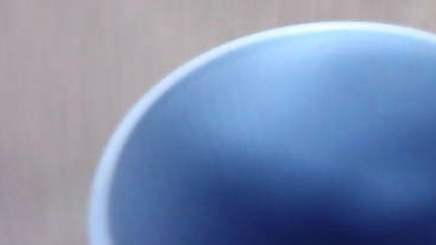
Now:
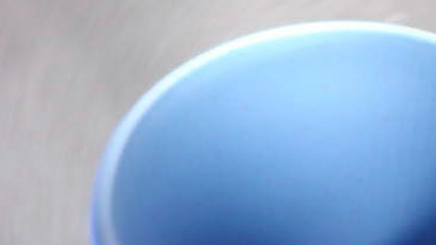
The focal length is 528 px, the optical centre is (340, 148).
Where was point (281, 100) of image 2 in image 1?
moved
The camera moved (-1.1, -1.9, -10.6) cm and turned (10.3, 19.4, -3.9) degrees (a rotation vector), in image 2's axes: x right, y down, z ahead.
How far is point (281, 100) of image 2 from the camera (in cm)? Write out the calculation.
In image 1: it moved, so can't triangulate
Depth ≈ 11.4 cm
